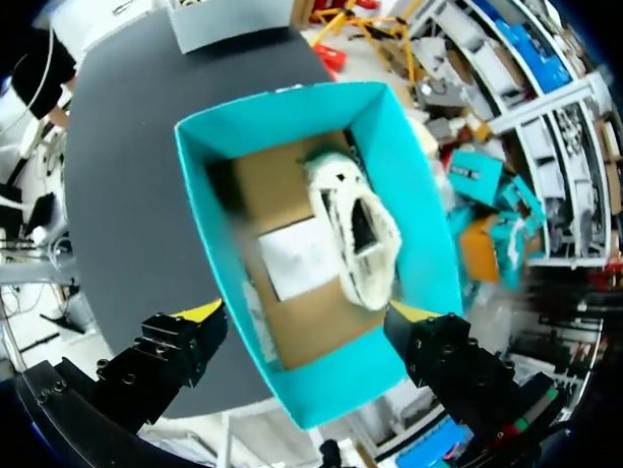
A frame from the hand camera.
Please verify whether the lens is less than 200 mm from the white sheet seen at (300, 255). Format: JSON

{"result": false}

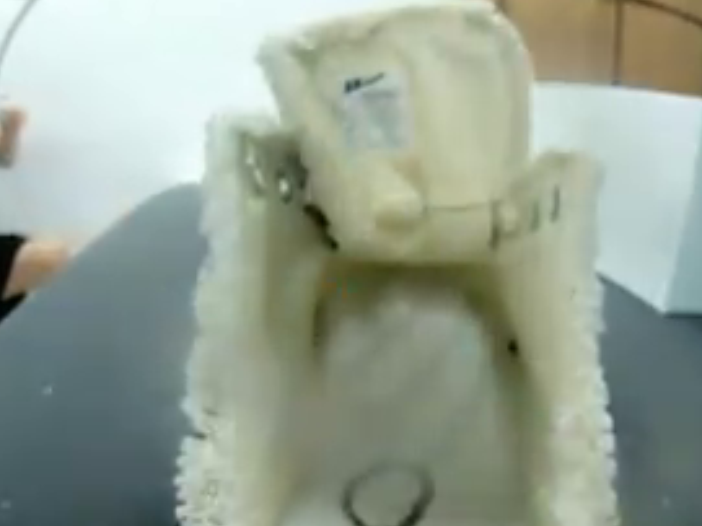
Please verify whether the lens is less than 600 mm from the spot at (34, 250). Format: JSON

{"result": false}

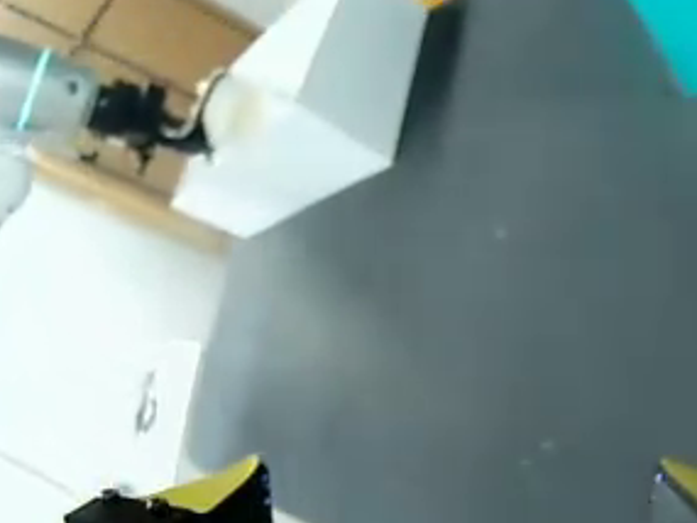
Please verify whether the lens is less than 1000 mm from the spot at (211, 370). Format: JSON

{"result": true}

